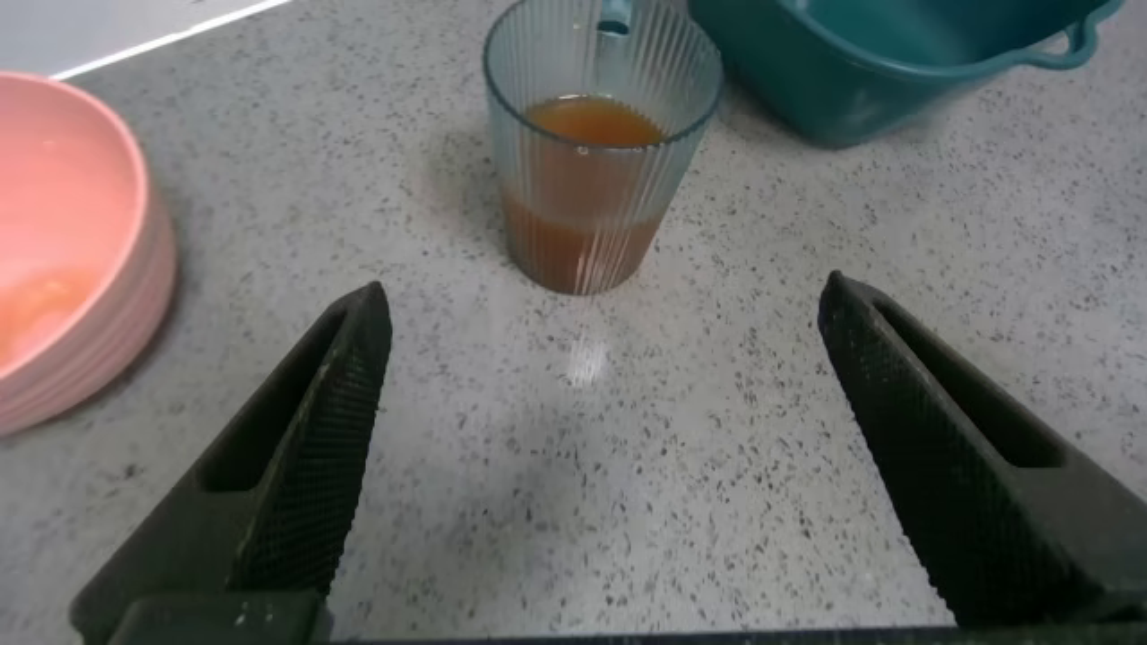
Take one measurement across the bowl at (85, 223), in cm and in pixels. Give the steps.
Physical size ≈ 11.3 cm
Edge pixels: (87, 95), (87, 396)
Apparent size = 396 - 95 = 301 px
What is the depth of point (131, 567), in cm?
6.5
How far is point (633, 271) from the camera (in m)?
0.274
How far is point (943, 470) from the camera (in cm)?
8.4
